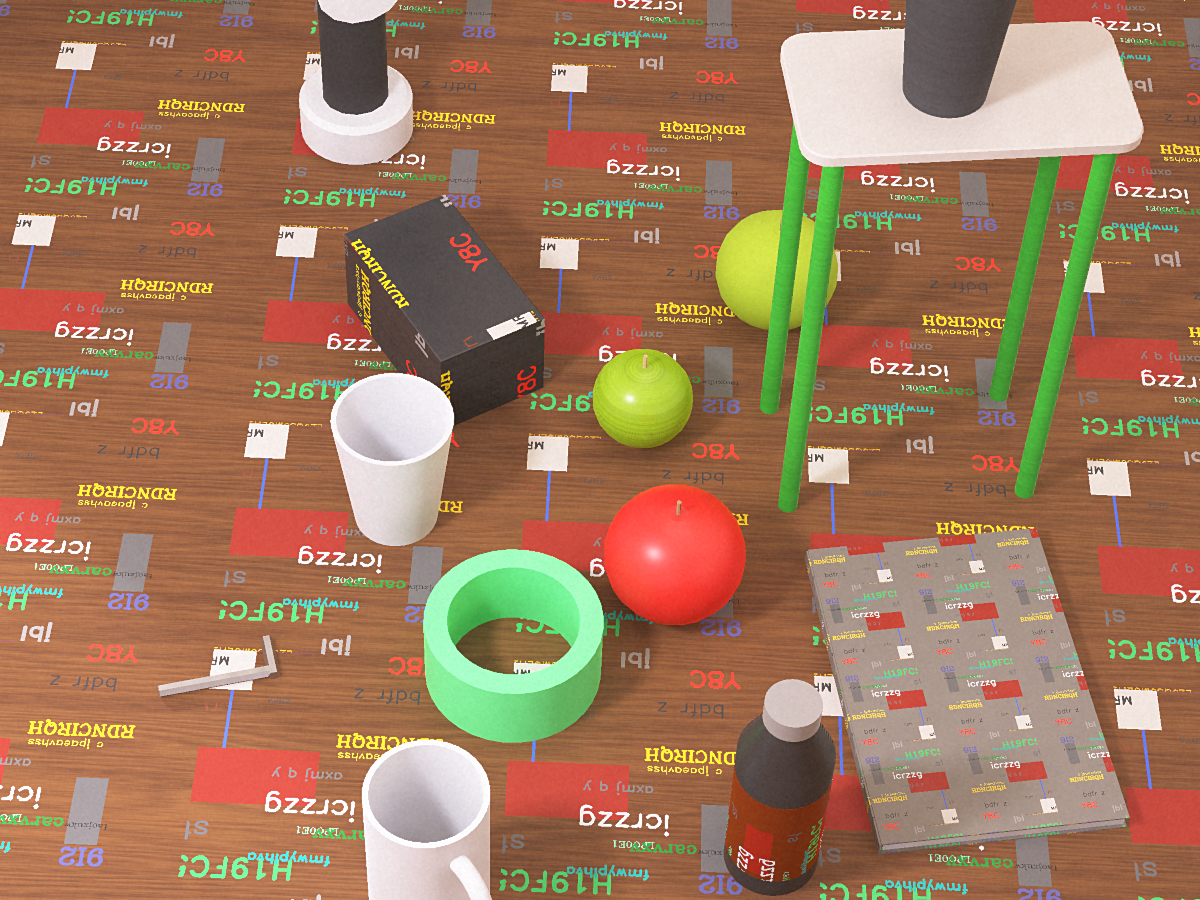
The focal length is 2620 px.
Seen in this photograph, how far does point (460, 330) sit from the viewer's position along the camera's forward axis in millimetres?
1610

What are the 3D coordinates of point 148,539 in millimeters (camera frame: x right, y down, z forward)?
(-272, 54, 1580)

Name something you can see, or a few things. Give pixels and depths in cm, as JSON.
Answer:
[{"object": "cup", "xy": [393, 434], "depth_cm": 158.4}, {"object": "box", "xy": [445, 307], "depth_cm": 162.2}]

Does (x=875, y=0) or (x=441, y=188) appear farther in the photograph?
(x=875, y=0)

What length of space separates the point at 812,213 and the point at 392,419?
1.204 ft

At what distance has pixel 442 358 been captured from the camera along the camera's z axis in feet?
5.23

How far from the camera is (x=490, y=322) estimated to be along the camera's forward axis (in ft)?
5.30

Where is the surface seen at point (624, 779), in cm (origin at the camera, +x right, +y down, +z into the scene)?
(1.4, 18.6, 147.9)

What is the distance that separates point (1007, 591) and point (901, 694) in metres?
0.10

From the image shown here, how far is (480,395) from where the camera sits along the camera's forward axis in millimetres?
1639

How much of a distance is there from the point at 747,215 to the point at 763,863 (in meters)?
0.53

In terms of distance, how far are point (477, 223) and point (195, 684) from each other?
1.362 ft

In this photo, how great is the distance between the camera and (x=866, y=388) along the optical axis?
167.8 centimetres

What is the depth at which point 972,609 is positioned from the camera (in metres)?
1.55

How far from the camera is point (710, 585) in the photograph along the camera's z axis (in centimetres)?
150.4

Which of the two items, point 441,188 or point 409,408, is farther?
point 441,188

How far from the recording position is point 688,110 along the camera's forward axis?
1.84 m

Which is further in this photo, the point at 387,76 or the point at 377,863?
the point at 387,76
